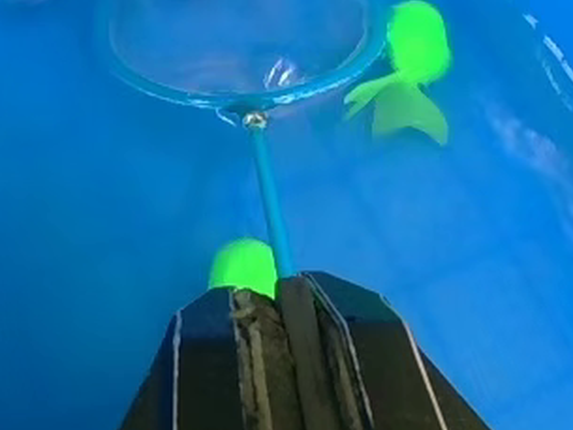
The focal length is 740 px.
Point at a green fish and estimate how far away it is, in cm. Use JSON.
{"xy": [419, 51], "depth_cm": 18.1}
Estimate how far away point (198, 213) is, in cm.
16.6
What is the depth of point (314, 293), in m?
0.08
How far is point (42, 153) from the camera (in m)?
0.17
